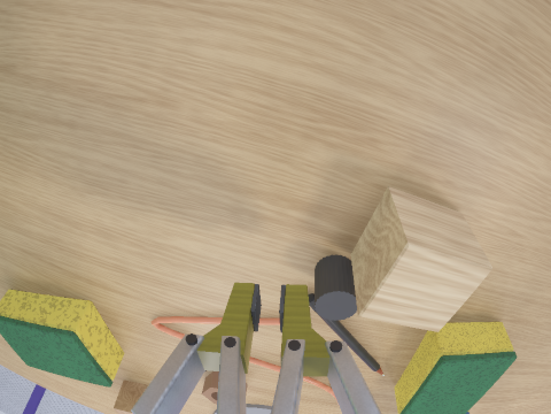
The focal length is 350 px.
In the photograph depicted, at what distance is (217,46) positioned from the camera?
0.440 ft

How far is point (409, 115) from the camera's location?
0.141m

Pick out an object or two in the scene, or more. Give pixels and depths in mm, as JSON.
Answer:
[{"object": "sponge", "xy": [454, 368], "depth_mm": 186}, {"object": "pen", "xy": [349, 339], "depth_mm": 217}, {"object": "cube", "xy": [416, 262], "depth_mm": 127}, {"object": "cap", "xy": [334, 288], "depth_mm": 165}]

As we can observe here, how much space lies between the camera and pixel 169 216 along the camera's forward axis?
0.183 metres

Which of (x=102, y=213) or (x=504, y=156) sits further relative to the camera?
(x=102, y=213)

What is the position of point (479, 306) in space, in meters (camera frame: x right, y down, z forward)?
(0.137, 0.068, 0.202)

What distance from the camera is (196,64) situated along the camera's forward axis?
13.9 centimetres

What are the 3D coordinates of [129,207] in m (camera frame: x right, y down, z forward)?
(-0.082, 0.000, 0.183)

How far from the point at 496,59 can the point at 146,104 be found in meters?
0.159

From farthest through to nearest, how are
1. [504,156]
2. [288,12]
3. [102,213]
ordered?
[102,213]
[504,156]
[288,12]

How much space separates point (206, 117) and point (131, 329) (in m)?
0.185

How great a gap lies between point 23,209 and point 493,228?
29.3 centimetres

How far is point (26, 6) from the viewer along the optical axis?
125 mm

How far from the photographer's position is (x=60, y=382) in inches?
13.49

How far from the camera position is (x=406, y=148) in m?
0.150

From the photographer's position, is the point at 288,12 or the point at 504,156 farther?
the point at 504,156

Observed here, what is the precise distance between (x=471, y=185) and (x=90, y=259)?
9.18 inches

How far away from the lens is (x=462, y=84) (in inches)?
5.12
